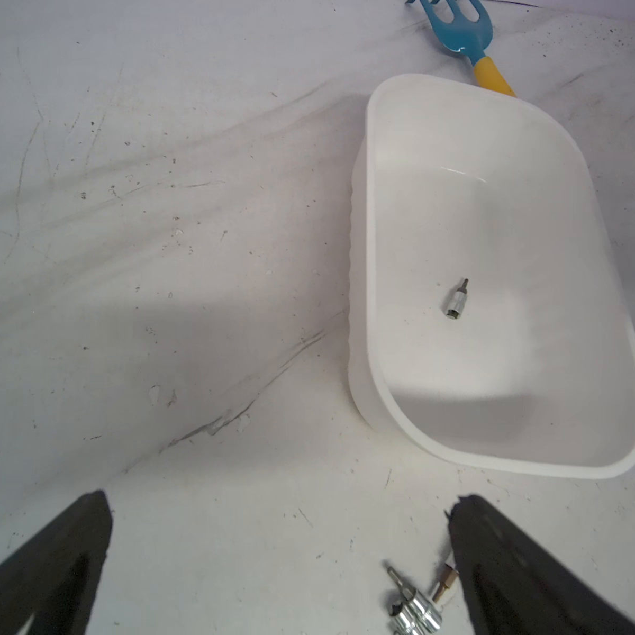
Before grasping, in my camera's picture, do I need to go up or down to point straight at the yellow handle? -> Up.
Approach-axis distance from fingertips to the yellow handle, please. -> 13.7 in.
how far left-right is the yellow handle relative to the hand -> Right: 7.7 in.
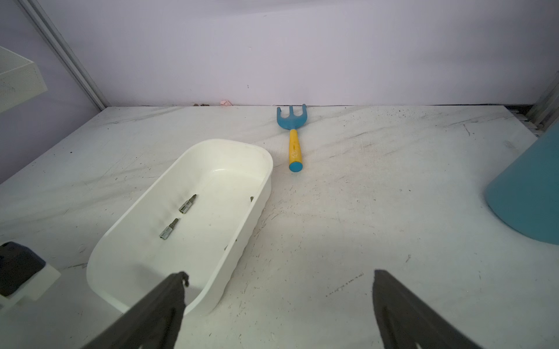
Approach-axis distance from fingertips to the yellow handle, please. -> 10.5 in.
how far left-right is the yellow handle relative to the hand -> Right: 1.3 in.
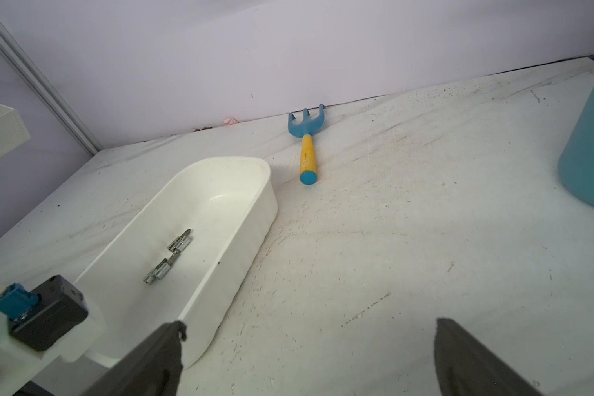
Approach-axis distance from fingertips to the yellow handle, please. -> 11.1 in.
